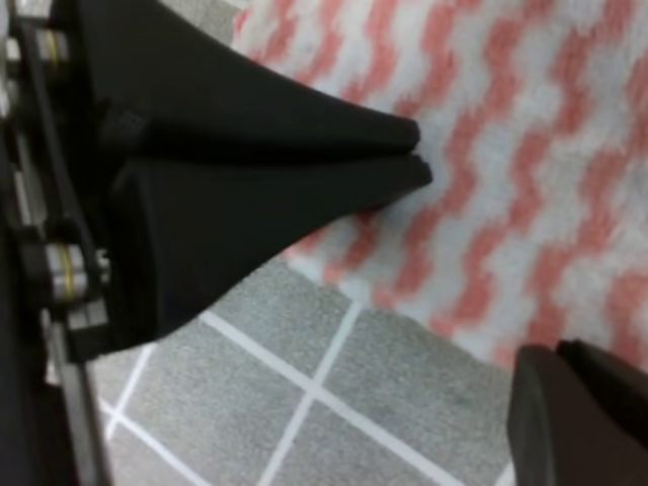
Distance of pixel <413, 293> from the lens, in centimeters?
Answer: 14.2 cm
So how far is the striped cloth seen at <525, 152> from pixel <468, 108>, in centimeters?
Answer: 1.6 cm
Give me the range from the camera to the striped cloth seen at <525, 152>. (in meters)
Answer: 0.133 m
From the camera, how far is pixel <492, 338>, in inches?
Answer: 5.3 in
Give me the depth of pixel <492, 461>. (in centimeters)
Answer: 13.7 cm
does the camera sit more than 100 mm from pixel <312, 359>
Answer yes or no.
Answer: yes
